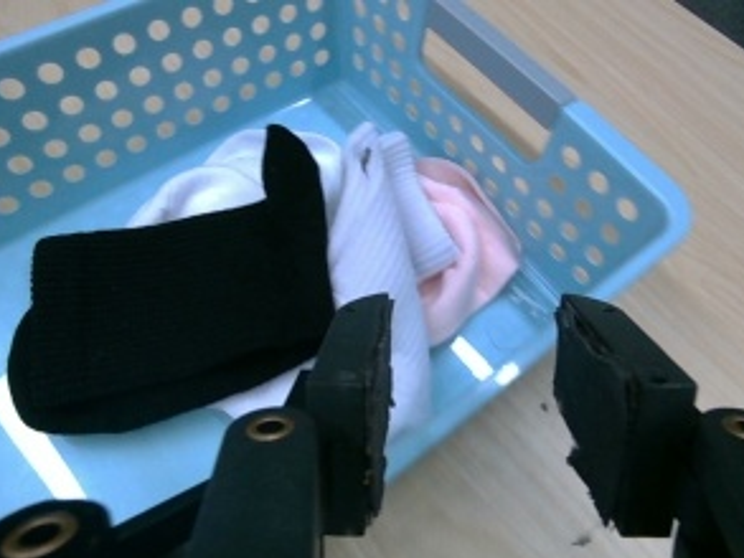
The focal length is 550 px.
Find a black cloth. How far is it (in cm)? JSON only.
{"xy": [181, 308], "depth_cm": 21.2}
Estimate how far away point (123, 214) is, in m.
0.264
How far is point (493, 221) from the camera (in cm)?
25.7
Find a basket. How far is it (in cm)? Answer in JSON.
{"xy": [46, 125], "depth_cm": 22.4}
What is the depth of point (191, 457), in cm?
21.7
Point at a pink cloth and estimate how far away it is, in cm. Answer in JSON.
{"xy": [465, 285], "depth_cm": 23.7}
